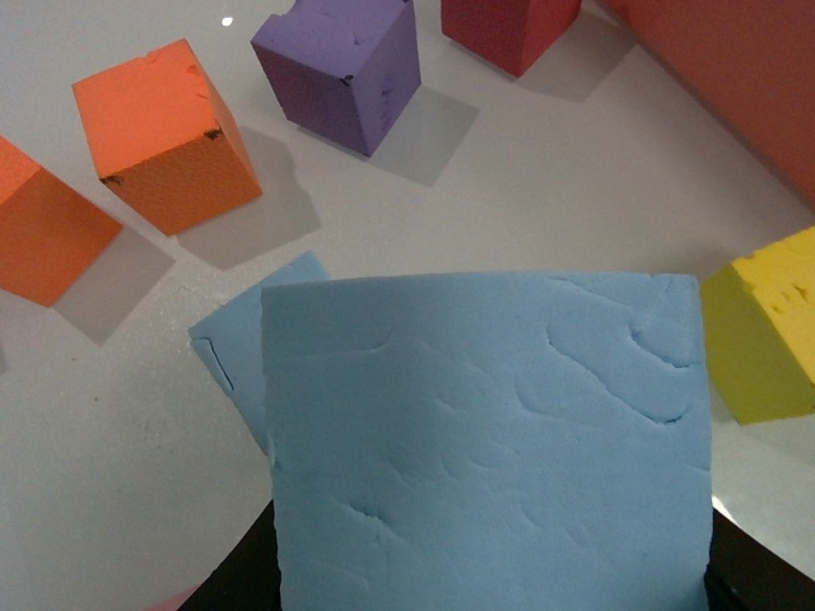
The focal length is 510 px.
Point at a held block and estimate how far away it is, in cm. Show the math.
Pixel: (484, 444)
Edges: (271, 441), (709, 441)
Apparent span = 709 - 271 = 438 px
True span: about 5.6 cm
Distance = focal length * true span / apparent span = 510 * 5.6 / 438 = 6.5 cm
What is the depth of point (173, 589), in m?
0.226
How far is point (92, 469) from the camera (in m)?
0.248
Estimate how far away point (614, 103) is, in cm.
28.5
